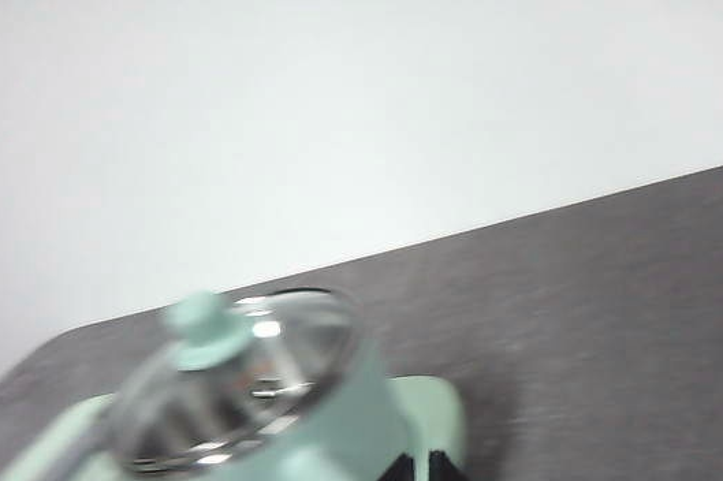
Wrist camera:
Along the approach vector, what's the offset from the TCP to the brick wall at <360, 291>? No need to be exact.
I can't find the brick wall in this picture.
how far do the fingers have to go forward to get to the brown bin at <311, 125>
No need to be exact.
I can't spot any brown bin.
